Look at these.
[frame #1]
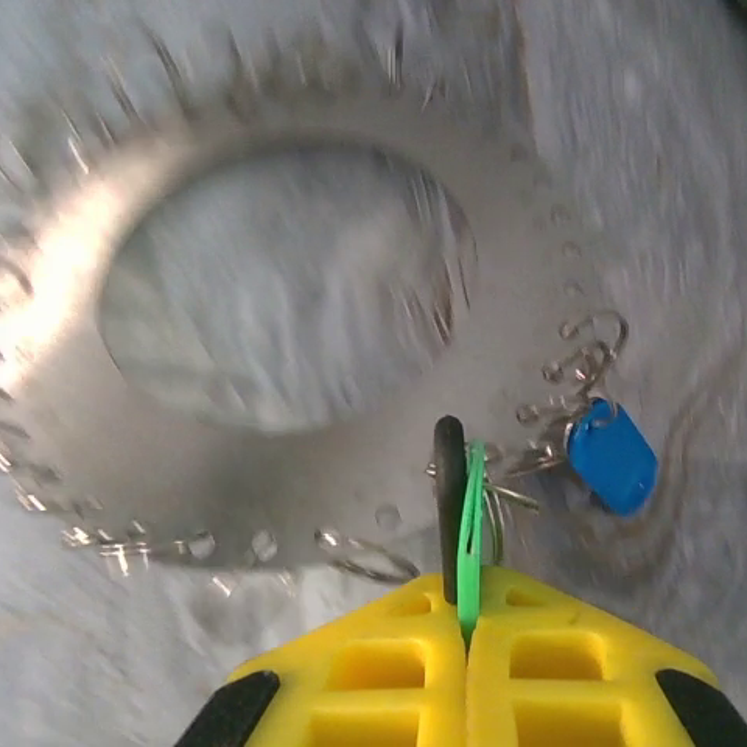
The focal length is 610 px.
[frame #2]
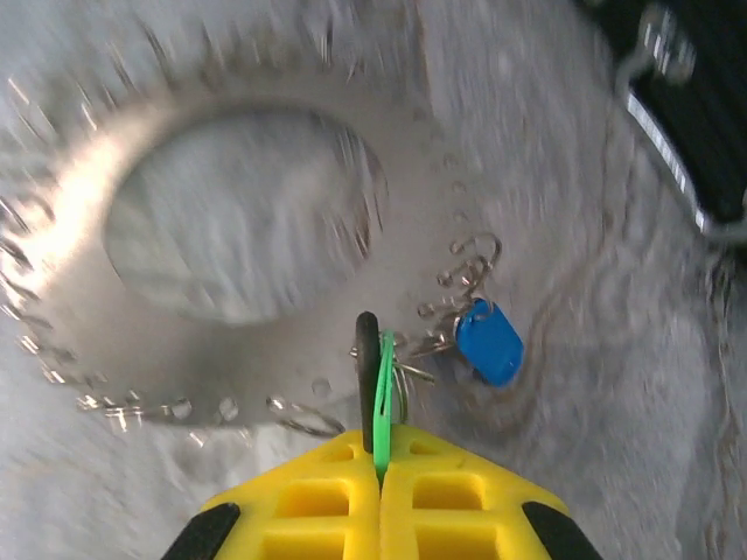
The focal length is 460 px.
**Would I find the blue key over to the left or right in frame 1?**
Right.

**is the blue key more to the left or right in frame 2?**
Right.

